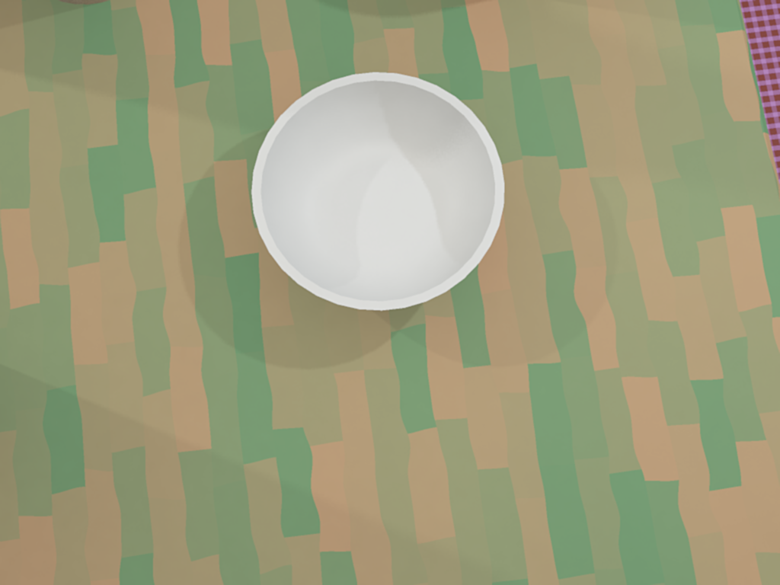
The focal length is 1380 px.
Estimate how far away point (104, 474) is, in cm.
45.7
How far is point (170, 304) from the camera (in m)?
0.473
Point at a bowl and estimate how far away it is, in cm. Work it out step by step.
Position in the image: (378, 191)
Endpoints: (252, 191), (503, 191)
Size in the image = 503 - 252 = 251 px
True size ~ 8.3 cm
Distance from the camera = focal length * true size / size in the image = 1380 * 8.3 / 251 = 45.6 cm
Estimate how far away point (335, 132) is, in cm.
48.0
